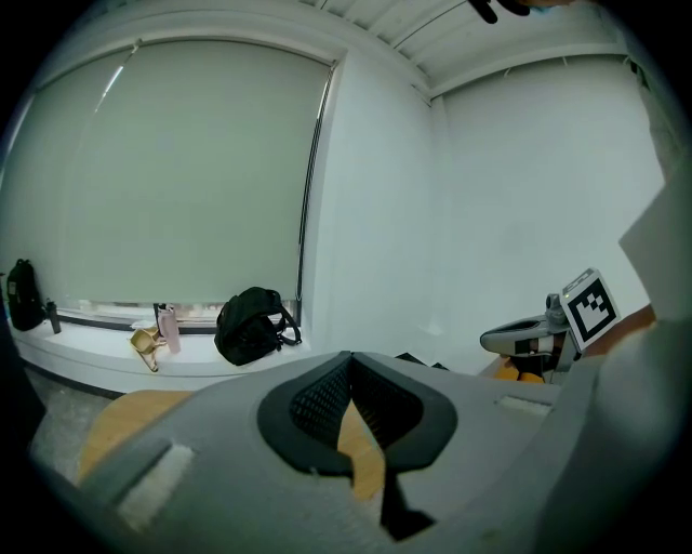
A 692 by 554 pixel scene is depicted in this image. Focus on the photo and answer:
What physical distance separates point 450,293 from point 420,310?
31.2 centimetres

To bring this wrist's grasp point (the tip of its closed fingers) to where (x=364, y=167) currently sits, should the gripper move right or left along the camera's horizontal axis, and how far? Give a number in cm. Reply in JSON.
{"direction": "right", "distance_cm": 9.3}

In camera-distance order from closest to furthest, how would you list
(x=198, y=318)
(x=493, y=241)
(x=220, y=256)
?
(x=220, y=256)
(x=198, y=318)
(x=493, y=241)

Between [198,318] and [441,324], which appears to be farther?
[441,324]

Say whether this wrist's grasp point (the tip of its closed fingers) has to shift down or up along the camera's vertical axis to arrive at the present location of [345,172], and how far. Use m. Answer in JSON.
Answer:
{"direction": "up", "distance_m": 0.619}

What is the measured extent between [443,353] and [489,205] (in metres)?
1.25

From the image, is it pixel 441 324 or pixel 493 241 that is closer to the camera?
pixel 493 241

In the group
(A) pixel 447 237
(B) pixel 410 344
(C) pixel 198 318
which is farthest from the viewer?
(B) pixel 410 344

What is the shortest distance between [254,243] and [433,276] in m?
1.38

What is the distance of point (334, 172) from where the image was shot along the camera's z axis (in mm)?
793

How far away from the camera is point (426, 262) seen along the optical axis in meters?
1.32

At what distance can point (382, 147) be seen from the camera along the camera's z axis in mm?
911

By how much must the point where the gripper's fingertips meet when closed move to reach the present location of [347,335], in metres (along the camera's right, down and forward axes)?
(-0.011, 0.350, 0.914)

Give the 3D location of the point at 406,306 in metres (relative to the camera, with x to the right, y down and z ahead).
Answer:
(0.474, 0.267, 1.280)

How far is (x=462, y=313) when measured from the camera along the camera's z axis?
1113 millimetres

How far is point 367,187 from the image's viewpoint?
2.980 ft

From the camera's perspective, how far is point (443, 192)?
1.20 metres

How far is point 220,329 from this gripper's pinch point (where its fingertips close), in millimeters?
821

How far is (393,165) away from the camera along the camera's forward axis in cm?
97.8

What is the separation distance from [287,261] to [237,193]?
0.50 meters

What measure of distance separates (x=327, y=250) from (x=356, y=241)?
0.621 ft

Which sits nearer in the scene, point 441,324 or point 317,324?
point 317,324

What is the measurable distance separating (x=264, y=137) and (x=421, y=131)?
4.102ft

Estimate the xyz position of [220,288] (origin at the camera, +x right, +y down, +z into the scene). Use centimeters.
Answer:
(-74.1, 8.2, 80.3)

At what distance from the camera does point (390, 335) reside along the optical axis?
49.33 inches

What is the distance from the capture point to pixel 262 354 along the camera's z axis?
0.75 meters

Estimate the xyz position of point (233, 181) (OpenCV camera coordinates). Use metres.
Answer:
(-0.641, -0.519, 0.728)
